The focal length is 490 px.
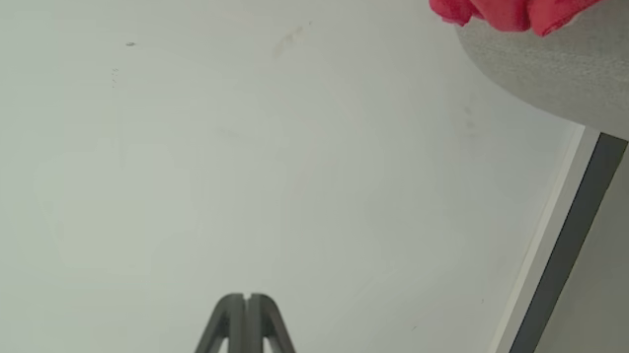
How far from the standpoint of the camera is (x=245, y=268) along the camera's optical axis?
621mm

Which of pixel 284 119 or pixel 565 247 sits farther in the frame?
pixel 565 247

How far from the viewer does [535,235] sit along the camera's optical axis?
0.691 metres

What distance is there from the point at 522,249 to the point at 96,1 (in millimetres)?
616

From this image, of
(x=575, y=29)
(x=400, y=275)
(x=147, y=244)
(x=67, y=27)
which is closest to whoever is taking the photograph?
(x=575, y=29)

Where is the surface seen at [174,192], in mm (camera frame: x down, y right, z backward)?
(18, -172, -576)

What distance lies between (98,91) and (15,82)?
8.9 centimetres

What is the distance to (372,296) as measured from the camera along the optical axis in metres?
0.669

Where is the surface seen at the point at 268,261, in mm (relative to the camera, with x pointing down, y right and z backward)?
(111, -62, -624)

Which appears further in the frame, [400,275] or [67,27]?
[400,275]

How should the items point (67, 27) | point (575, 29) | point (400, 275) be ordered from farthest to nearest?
1. point (400, 275)
2. point (67, 27)
3. point (575, 29)

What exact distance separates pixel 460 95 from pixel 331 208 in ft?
0.652

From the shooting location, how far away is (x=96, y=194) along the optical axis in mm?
558

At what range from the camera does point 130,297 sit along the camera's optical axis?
60.1 cm

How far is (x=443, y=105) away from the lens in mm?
614

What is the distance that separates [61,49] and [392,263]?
1.566 ft

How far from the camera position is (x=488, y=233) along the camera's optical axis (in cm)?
67.7

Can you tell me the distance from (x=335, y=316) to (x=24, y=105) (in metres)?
0.473

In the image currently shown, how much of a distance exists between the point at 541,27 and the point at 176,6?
40.1cm

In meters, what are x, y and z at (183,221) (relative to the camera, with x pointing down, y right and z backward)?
(0.054, -0.165, -0.587)

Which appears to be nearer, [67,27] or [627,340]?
[67,27]

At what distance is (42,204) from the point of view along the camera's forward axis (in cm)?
54.9

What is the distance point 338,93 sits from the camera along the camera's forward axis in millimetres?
585
